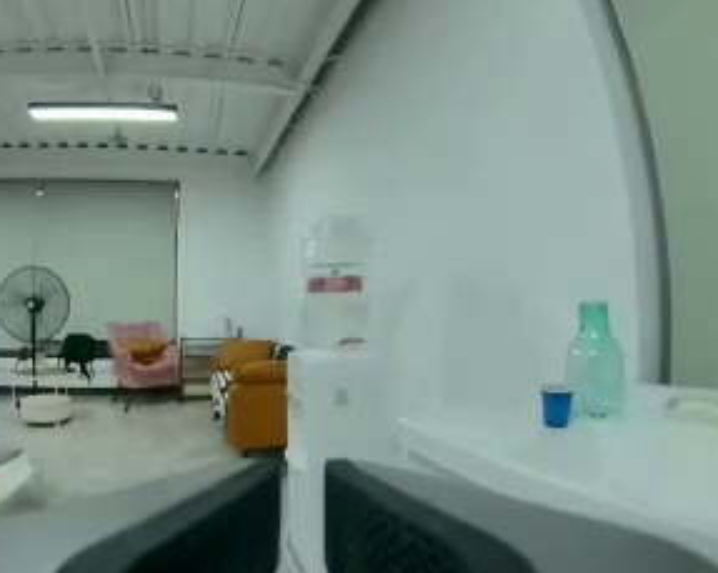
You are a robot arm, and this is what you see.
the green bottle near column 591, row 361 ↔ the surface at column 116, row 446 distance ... 110.7 inches
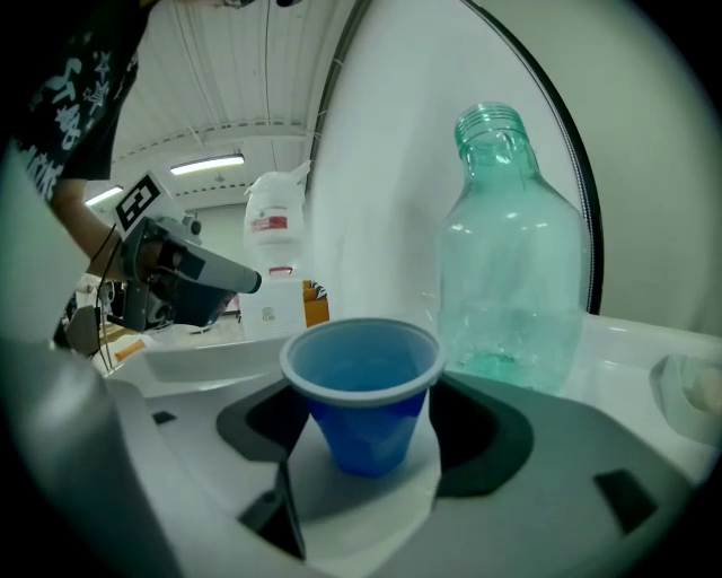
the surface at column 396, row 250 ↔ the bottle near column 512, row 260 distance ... 15.9 inches
